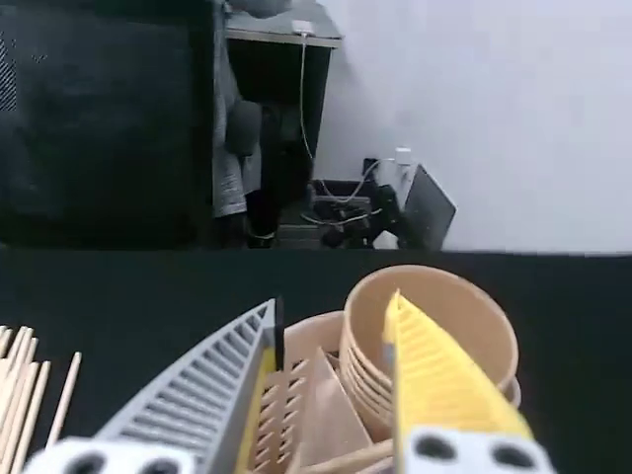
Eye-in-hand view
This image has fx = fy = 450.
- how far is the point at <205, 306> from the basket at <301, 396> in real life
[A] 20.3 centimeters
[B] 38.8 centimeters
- A
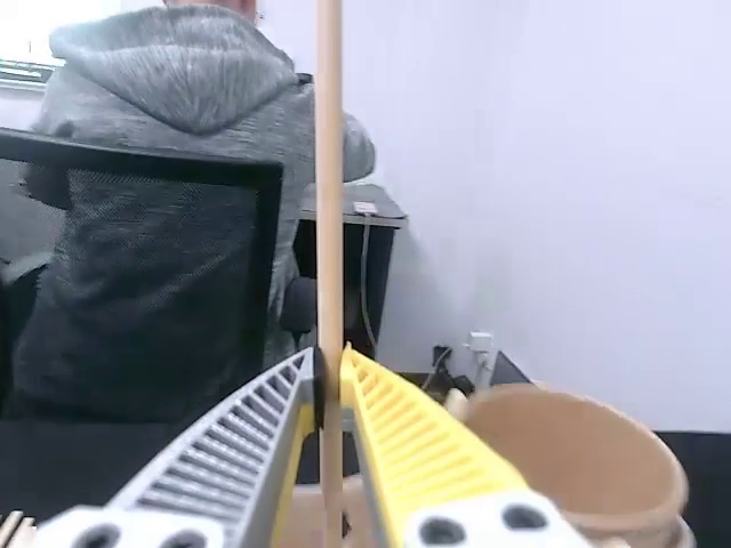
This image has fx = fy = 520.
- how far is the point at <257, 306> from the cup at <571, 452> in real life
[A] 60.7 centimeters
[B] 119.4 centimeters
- A
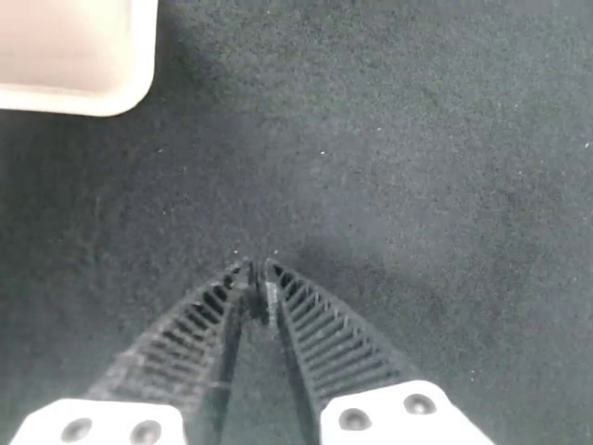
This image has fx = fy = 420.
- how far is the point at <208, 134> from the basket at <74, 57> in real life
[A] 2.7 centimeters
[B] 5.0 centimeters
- B
